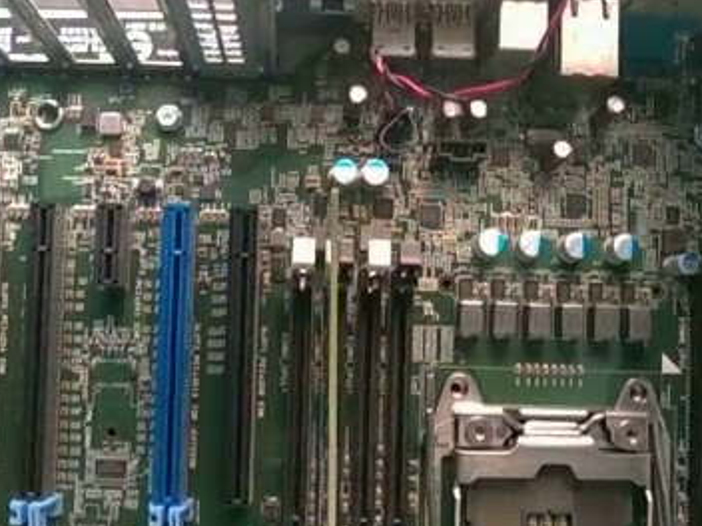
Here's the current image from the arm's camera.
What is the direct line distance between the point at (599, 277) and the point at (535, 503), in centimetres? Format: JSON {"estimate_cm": 7.3}
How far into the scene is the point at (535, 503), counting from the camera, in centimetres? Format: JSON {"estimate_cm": 24.1}
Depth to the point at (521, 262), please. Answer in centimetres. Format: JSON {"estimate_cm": 25.2}
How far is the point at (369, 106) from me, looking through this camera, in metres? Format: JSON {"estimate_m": 0.254}
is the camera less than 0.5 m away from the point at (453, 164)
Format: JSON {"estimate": true}
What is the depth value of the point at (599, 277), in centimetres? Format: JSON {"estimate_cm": 25.4}
